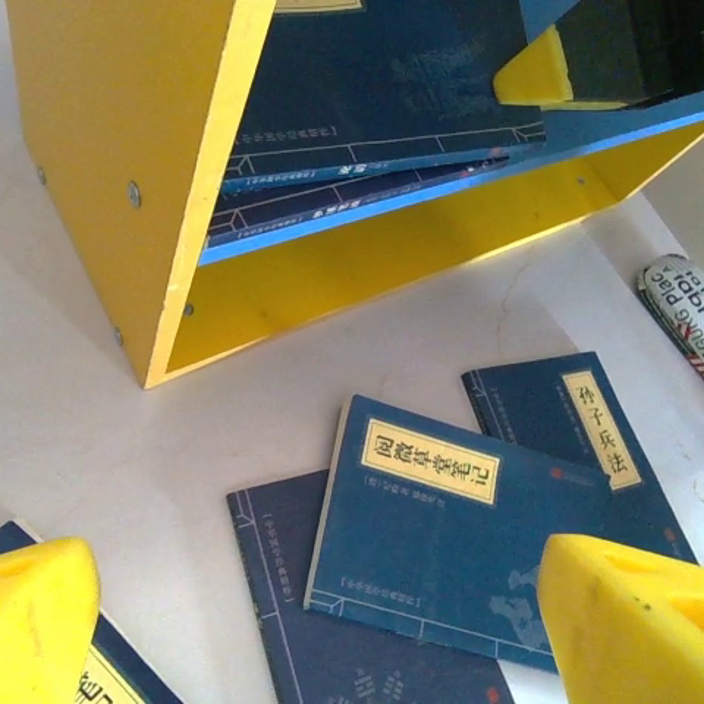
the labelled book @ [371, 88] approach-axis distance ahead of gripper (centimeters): 22.4
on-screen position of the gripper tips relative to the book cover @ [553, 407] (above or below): below
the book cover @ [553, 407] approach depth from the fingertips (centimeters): 30.3
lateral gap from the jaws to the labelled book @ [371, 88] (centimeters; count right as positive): +2.6
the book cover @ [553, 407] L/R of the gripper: right
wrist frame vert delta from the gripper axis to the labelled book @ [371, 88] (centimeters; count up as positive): +6.6
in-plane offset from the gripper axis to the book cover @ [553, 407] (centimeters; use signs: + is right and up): (+18.0, -15.3)
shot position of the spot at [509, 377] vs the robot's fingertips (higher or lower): higher
